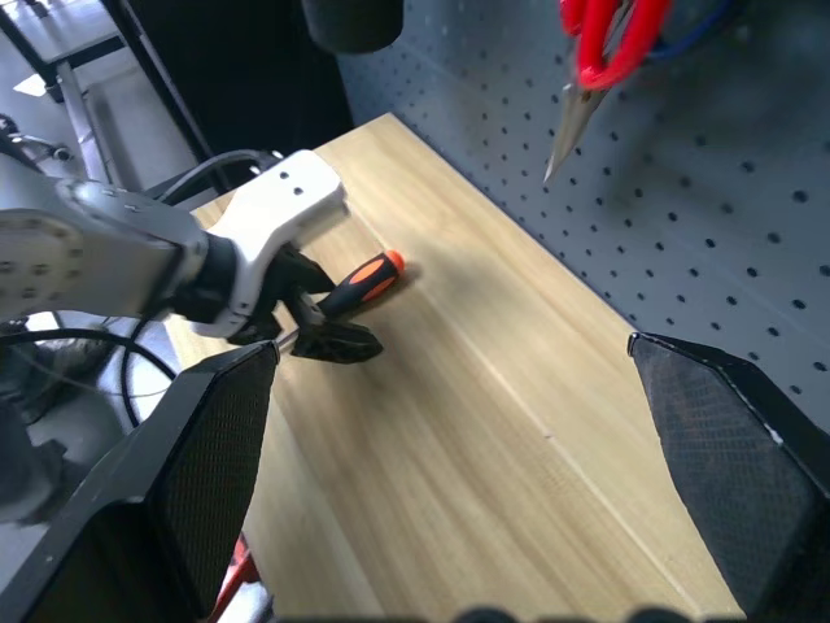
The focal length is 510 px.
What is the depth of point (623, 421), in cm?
32.3
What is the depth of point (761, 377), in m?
0.075
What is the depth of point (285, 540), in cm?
31.1
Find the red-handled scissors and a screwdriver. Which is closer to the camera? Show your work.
Red-handled scissors: pixel (592, 65), depth ≈ 20.9 cm
Screwdriver: pixel (372, 278), depth ≈ 39.1 cm
Comparison: 20.9 < 39.1
Answer: red-handled scissors
